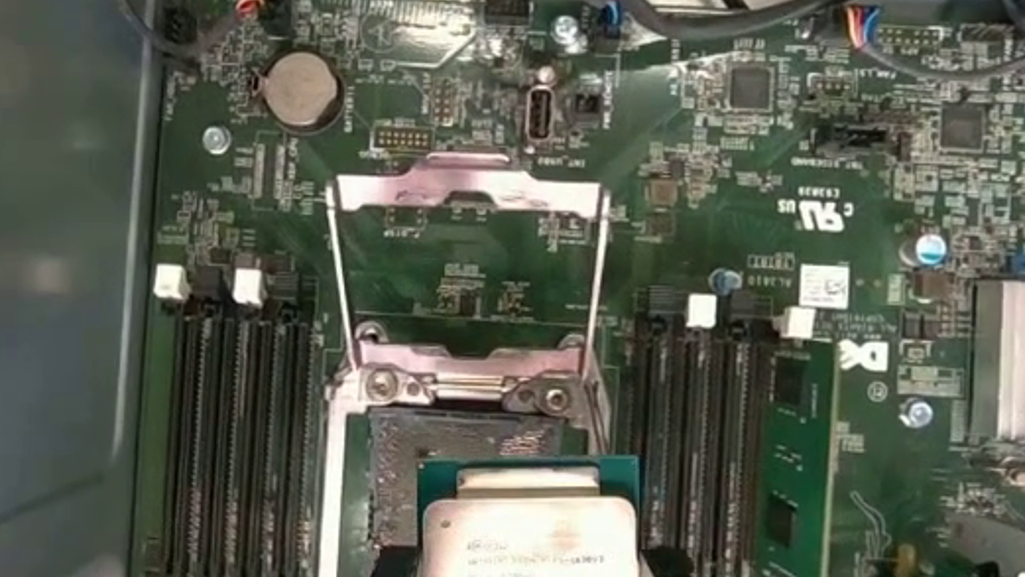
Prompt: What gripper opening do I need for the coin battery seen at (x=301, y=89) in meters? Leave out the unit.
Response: 0.024

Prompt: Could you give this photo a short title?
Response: Fitting a Chip Inside a Computer

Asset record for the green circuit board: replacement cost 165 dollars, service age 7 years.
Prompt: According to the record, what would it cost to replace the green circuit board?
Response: Replacing the green circuit board would cost 165 dollars.

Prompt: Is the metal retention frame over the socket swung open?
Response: Yes, the metal frame is lifted open.

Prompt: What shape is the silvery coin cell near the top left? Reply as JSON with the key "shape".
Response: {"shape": "round"}

